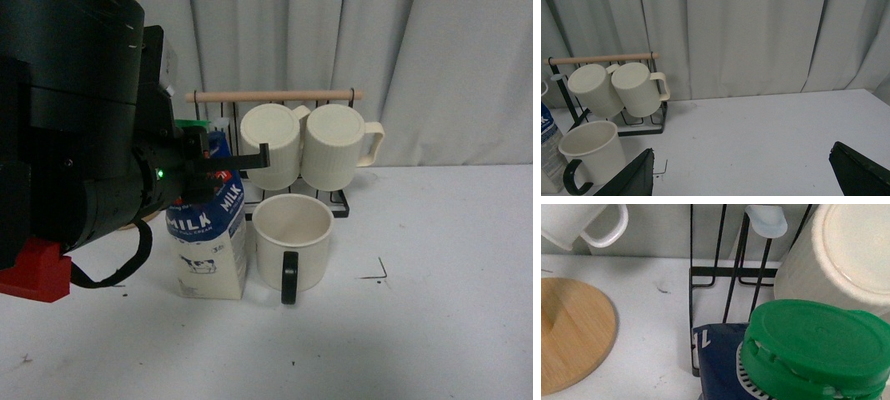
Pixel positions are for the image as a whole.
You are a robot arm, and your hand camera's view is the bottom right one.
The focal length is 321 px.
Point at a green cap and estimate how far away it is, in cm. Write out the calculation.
Position in the image: (821, 347)
Endpoints: (743, 343), (889, 371)
Size in pixels = √((889 − 743)² + (371 − 343)²) = 149 px
Real size ≈ 3.5 cm
Distance from the camera = focal length × real size ÷ size in pixels = 321 × 3.5 ÷ 149 = 7.5 cm
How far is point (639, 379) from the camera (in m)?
0.273
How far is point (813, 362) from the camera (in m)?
0.072
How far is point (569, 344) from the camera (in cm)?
26.9
